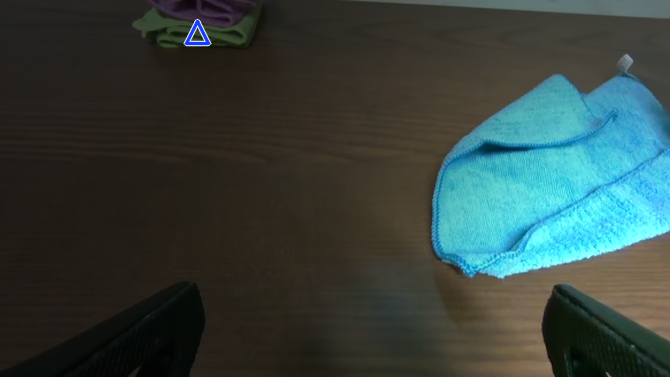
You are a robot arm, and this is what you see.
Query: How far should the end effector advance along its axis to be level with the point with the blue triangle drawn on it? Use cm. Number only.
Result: 36.8
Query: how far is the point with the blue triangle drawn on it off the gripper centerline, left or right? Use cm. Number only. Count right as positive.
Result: -19.4
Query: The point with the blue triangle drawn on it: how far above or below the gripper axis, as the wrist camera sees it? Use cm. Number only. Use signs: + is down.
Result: -2.8
